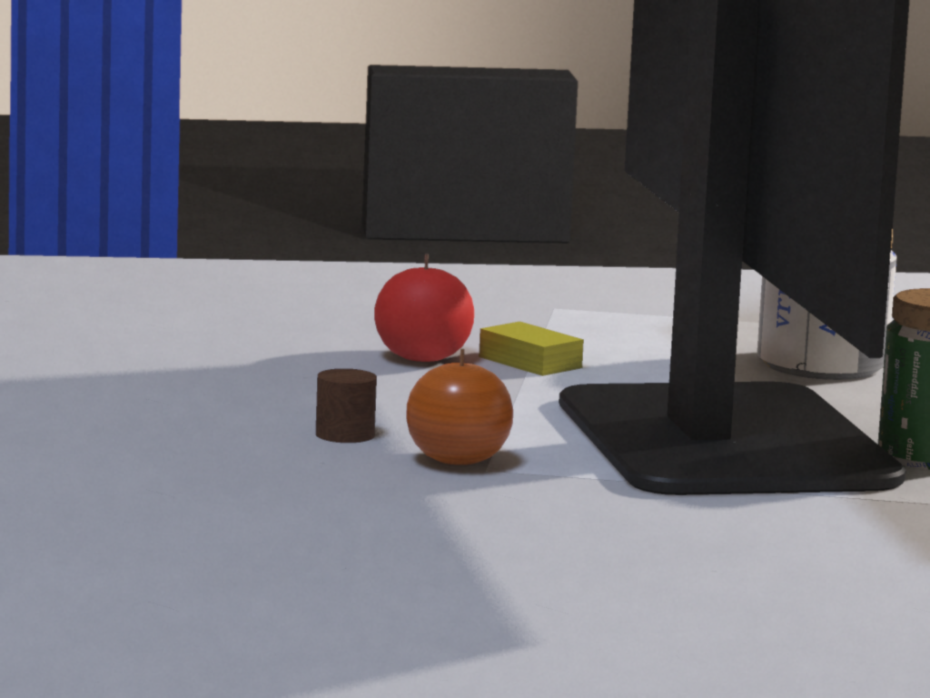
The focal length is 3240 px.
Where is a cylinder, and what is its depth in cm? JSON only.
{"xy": [346, 405], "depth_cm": 195.4}
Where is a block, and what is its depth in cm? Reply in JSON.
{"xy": [531, 348], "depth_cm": 214.0}
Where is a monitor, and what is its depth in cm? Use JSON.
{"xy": [772, 208], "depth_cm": 188.4}
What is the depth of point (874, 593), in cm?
171.9
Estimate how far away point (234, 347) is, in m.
2.18
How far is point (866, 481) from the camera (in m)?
1.90
